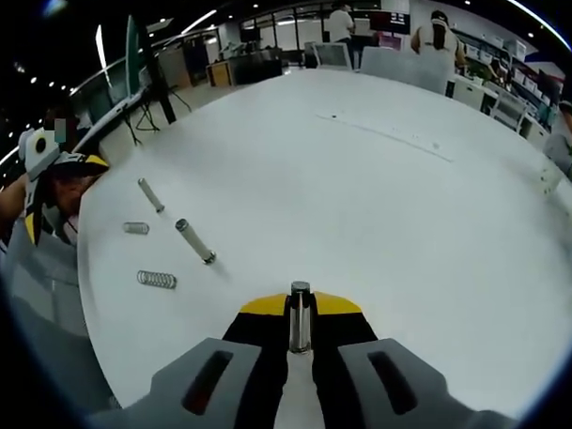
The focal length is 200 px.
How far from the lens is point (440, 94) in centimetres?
57.1

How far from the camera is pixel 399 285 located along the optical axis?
0.483ft

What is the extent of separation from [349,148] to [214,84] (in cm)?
540.7

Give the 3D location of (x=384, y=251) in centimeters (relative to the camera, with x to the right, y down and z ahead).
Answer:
(9.4, 3.6, 17.3)

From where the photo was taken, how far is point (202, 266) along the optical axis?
0.617 feet

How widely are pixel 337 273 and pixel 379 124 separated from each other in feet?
1.09

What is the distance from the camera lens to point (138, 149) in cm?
46.0

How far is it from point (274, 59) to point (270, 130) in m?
5.30

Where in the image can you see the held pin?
[300,326]

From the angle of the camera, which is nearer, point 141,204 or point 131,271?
point 131,271

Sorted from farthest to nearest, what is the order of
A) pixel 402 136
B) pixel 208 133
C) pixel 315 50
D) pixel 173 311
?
pixel 315 50 > pixel 208 133 > pixel 402 136 > pixel 173 311

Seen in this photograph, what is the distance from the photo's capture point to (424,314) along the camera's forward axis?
0.408ft

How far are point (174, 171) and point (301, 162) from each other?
0.23 metres

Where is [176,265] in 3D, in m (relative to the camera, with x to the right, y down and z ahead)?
(-0.121, 0.056, 0.191)

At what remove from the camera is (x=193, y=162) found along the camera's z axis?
0.33 m

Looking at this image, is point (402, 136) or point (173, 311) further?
point (402, 136)

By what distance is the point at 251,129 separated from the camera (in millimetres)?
387

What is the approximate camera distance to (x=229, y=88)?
3.93 metres
